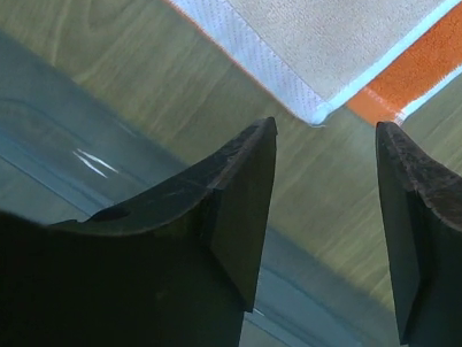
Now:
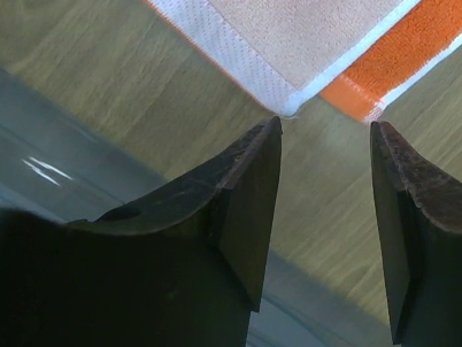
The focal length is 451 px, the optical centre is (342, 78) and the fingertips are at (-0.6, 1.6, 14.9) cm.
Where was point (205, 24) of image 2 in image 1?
[243, 42]
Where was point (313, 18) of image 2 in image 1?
[339, 37]
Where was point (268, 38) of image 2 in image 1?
[299, 54]
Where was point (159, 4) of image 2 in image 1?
[204, 25]
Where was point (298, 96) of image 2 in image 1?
[325, 106]
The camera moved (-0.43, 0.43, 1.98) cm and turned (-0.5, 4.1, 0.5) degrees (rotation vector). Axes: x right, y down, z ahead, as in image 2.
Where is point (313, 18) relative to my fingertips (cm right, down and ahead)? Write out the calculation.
In image 1: (339, 37)
Lens distortion: small
Without the rotation = (339, 37) rotated by (0.5, -4.1, -0.5) degrees = (306, 33)
Shift in y = 33 − 18 = 15 px
Pixels from centre = 33 − 78 = -45 px
Depth = (focal length × move down − pixels from centre × move ahead) ÷ shift = (451 × 0.43 − (-45) × 1.98) ÷ 15 = (193.93 − (-89.1)) ÷ 15 = 283.03 ÷ 15 = 18.9 cm
Right of the camera = (x − centre x) × depth ÷ focal length = (313 − 342) × 18.9 ÷ 451 = -1.2 cm
Down from the camera = (y − centre y) × depth ÷ focal length = (18 − 78) × 18.9 ÷ 451 = -2.5 cm
Offset = (right, down, depth) − fingertips = (-1.2, -2.5, 18.9) − (-0.6, 1.6, 14.9) = (-0.6, -4.1, 4.0) cm
Between the fingers? no
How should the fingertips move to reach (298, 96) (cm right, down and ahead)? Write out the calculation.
In image 1: (325, 106)
Lens distortion: small
Without the rotation = (325, 106) rotated by (0.5, -4.1, -0.5) degrees = (293, 102)
Shift in y = 102 − 96 = 6 px, too small to triangulate
Depth by eye ≈ 20.2 cm
Right of the camera = (x − centre x) × depth ÷ focal length = (298 − 342) × 20.2 ÷ 451 = -2.0 cm
Down from the camera = (y − centre y) × depth ÷ focal length = (96 − 78) × 20.2 ÷ 451 = 0.8 cm
Offset = (right, down, depth) − fingertips = (-2.0, 0.8, 20.2) − (-0.6, 1.6, 14.9) = (-1.4, -0.8, 5.3) cm
Between the fingers? no
